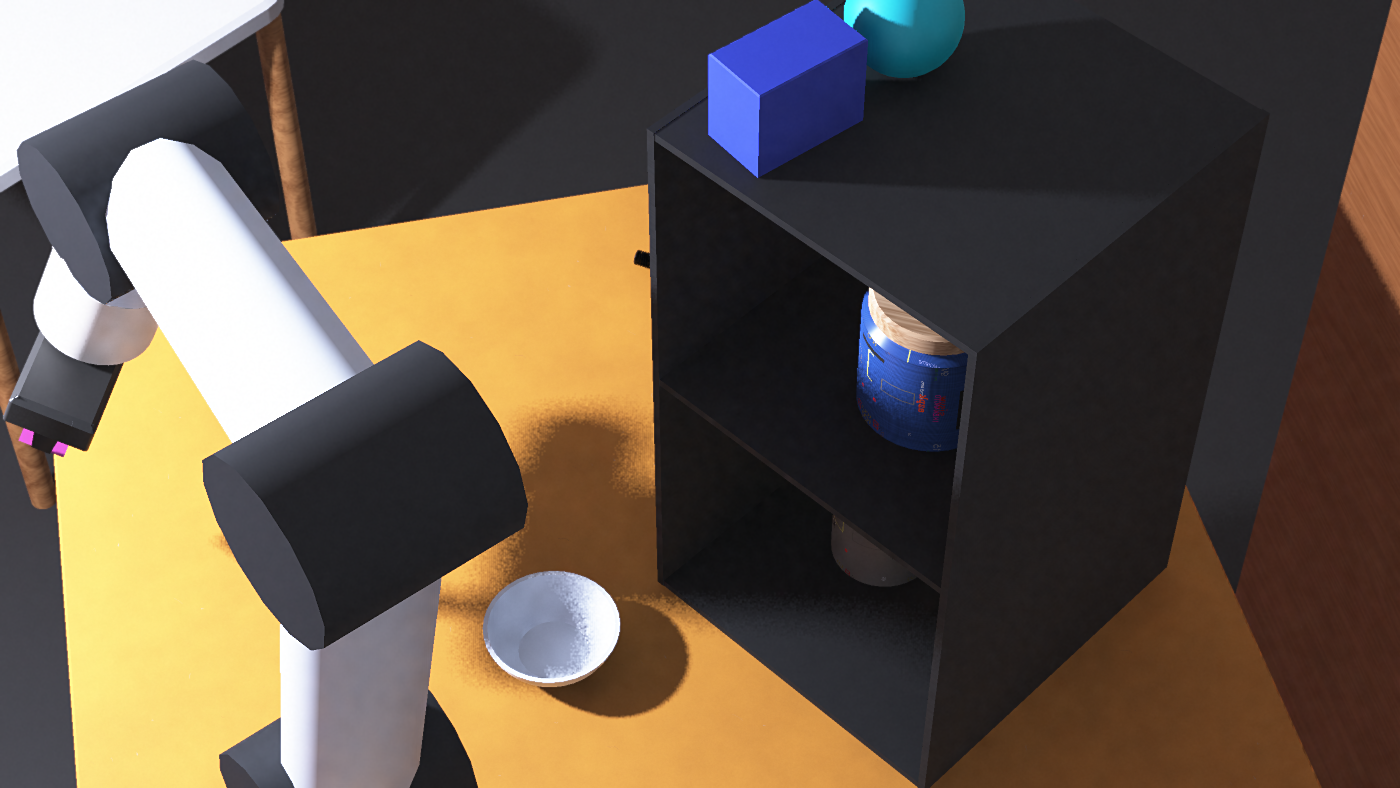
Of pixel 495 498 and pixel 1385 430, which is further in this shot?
pixel 1385 430

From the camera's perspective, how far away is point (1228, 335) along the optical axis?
282.0 centimetres

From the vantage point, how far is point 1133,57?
1.420m

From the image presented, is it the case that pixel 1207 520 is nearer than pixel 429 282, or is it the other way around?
pixel 429 282

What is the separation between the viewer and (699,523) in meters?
1.679

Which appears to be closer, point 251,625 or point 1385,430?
point 251,625

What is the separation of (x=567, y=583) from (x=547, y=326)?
0.836 ft

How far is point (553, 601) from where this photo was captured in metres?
1.666

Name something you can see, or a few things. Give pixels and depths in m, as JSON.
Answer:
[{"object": "bowl", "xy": [551, 628], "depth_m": 1.662}]

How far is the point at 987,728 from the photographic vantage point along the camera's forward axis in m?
1.606

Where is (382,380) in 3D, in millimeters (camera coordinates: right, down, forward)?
(-144, -6, 1144)

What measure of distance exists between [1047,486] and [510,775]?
0.397m

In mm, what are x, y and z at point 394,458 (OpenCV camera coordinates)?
(-135, 29, 1119)

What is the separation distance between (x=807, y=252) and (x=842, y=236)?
0.256 m

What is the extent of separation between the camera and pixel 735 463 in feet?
5.479

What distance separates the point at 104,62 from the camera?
243.4 cm

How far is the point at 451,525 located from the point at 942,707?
1.587 ft

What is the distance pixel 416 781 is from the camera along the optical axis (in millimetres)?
1426
